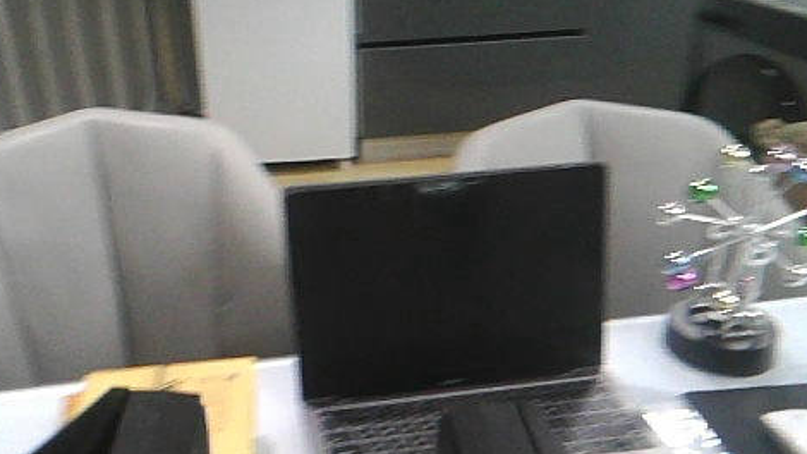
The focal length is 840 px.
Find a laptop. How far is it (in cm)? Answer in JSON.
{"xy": [447, 288], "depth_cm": 76.5}
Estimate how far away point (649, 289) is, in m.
1.054
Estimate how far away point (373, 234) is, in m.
0.735
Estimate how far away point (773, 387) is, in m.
0.804
